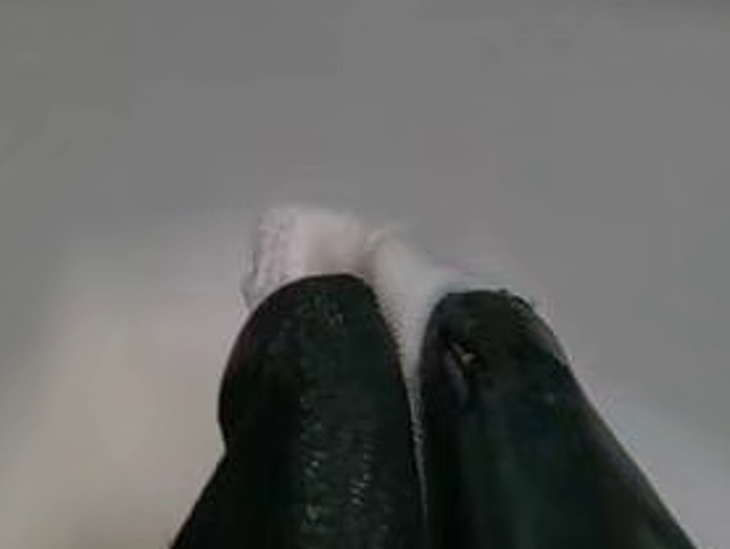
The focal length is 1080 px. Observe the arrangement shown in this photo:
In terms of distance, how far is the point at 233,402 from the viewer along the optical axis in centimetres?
7.8

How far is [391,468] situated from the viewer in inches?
2.66

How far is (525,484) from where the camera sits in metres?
0.065

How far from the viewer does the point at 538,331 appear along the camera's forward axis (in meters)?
0.082

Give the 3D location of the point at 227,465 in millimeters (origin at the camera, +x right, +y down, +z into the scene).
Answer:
(-9, 13, 71)

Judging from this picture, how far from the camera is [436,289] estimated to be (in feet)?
0.301

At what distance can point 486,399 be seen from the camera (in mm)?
72

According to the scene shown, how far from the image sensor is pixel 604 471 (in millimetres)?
67

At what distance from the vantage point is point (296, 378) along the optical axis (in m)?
0.073

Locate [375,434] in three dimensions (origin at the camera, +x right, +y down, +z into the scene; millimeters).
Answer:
(1, 10, 69)

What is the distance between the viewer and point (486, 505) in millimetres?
65

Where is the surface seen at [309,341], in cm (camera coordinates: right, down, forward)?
(-0.4, 0.5, 7.7)
